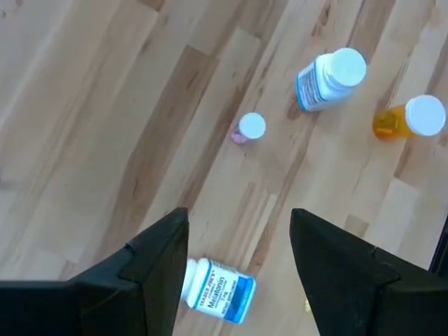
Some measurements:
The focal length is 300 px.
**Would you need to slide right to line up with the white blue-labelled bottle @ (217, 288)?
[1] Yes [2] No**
[2]

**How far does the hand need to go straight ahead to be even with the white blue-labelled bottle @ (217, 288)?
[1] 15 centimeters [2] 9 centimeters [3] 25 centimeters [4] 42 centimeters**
[1]

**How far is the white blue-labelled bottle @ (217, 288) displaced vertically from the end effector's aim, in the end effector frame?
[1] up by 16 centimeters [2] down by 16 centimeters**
[2]

